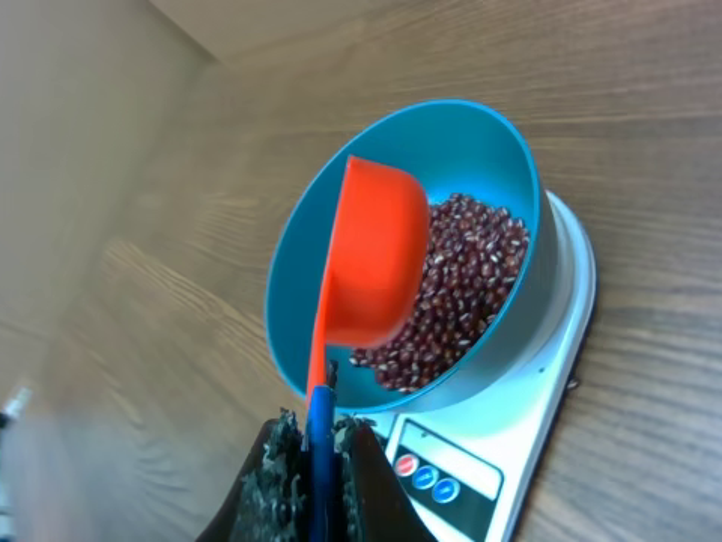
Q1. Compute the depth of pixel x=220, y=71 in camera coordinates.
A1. ~0.854 m

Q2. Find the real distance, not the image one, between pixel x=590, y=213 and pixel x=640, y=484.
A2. ~0.147 m

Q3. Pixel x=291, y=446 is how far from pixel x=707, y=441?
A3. ~0.216 m

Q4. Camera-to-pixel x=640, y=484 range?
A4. ~0.226 m

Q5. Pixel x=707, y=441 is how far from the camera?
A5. ~0.217 m

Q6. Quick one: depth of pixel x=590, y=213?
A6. ~0.294 m

